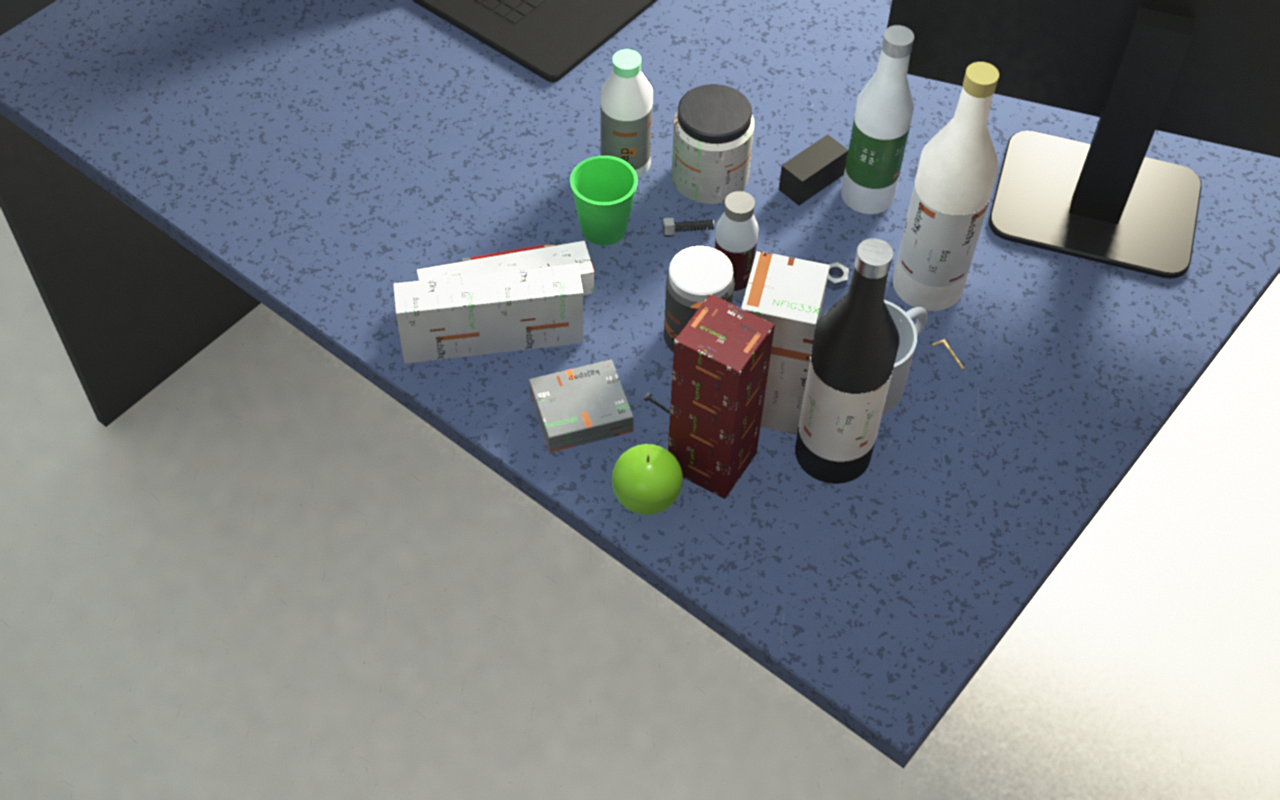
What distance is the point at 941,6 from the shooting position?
1.61 metres

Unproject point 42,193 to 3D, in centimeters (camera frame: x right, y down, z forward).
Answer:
(-79.1, -27.3, 208.8)

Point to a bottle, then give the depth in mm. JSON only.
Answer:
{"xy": [849, 374], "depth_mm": 1400}

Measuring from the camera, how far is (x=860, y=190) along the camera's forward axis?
5.671ft

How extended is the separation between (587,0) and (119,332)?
0.92 m

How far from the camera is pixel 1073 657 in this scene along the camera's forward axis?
2.26 m

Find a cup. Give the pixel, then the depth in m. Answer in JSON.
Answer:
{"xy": [603, 188], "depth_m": 1.720}

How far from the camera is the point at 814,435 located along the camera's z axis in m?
1.50

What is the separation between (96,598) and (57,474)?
0.24 m

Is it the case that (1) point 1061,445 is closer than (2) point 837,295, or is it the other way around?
(1) point 1061,445

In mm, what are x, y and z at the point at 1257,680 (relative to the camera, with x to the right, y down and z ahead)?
(878, 399, 2242)

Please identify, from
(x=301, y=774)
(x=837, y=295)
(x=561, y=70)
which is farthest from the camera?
(x=301, y=774)

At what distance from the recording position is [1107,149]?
1659 millimetres

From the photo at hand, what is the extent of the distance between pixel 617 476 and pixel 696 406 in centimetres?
11.0

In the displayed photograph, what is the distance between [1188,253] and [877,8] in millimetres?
504

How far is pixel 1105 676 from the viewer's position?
7.354 feet

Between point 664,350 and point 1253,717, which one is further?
point 1253,717

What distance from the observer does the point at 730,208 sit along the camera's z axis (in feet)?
5.19

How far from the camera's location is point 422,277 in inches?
64.62
